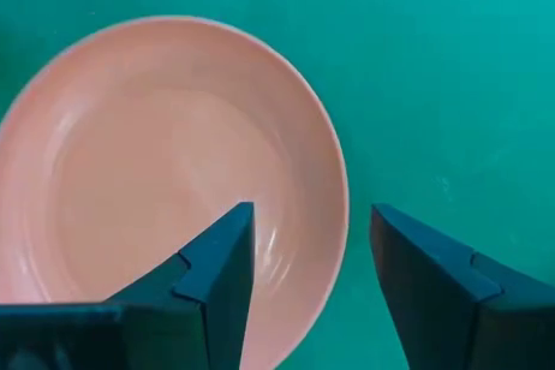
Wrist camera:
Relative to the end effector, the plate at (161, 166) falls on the left.
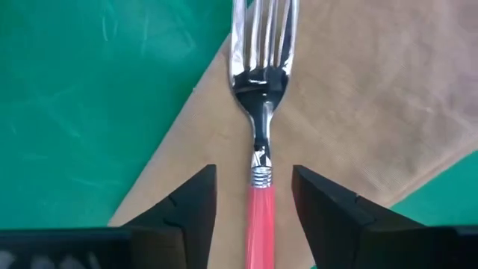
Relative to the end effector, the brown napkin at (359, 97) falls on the right.
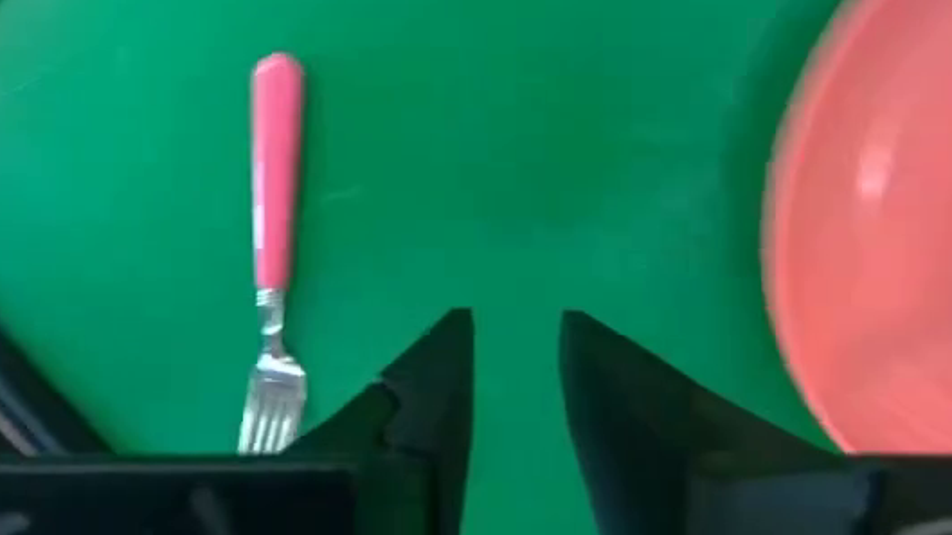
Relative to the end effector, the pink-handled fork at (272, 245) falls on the left.
